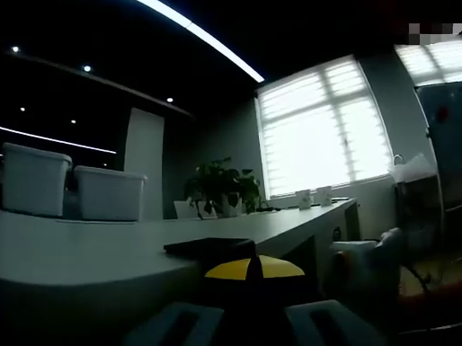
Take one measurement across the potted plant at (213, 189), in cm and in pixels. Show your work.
True size ≈ 39.1 cm
Edge pixels: (186, 195), (257, 181)
Size in pixels = √((257 - 186)² + (195 - 181)²) = 72 px
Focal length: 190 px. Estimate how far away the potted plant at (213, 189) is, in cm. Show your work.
Distance = focal length × true size / size in pixels = 190 × 39.1 / 72 = 103.2 cm
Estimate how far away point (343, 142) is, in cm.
212.7
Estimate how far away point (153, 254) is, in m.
0.109
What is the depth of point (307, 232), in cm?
24.5
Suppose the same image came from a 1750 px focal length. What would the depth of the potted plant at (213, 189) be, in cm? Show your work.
Distance = focal length × true size / size in pixels = 1750 × 39.1 / 72 = 950.3 cm
